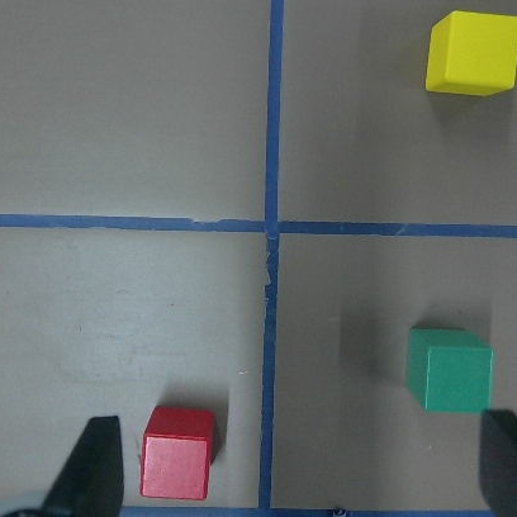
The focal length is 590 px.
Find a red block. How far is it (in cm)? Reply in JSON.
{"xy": [178, 437], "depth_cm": 43.9}
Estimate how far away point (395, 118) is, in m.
0.462
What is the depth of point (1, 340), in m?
0.474
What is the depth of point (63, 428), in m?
0.482
